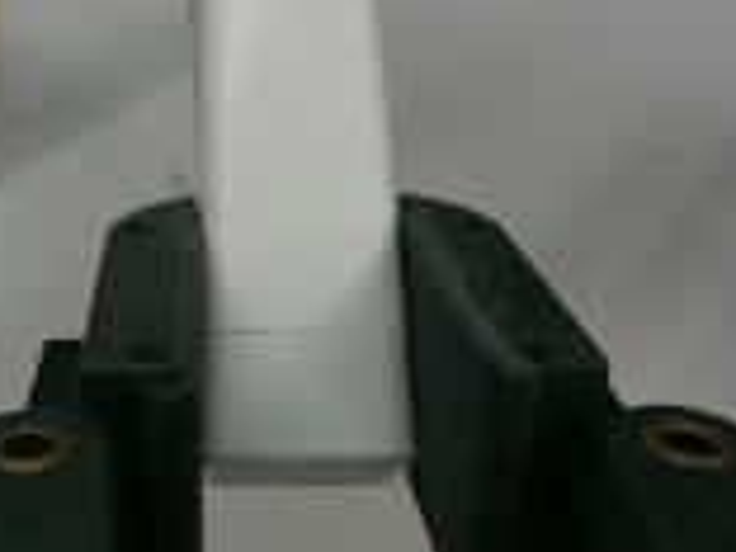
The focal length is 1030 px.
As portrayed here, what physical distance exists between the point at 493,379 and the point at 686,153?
24.4cm

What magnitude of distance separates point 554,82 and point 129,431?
0.26 metres

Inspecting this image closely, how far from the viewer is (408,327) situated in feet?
0.30

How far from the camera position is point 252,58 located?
0.10m

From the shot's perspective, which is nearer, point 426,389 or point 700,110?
point 426,389

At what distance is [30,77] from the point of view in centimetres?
26.0

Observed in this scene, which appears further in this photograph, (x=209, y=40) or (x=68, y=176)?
(x=68, y=176)

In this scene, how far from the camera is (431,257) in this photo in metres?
0.09

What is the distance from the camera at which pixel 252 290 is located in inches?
3.53

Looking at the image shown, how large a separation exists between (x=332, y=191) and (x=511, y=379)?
2.9 centimetres

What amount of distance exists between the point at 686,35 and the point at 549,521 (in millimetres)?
298

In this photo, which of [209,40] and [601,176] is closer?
[209,40]

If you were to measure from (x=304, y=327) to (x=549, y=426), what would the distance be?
2.5cm

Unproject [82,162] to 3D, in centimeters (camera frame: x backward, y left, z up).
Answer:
(-24.4, 7.0, 2.8)

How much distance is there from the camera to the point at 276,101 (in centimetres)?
9.5

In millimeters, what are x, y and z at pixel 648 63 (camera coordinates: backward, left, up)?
(-327, -85, 66)

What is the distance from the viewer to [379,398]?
0.09m

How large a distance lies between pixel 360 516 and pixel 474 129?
0.413 ft

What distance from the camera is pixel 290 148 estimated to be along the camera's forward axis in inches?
3.67

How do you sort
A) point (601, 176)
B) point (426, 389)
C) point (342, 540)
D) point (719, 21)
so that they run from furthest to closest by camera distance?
point (719, 21)
point (601, 176)
point (342, 540)
point (426, 389)

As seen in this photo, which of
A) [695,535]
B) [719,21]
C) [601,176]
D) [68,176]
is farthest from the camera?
[719,21]

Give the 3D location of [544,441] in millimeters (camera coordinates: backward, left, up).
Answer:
(-72, -11, -11)

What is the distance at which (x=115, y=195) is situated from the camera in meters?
0.24
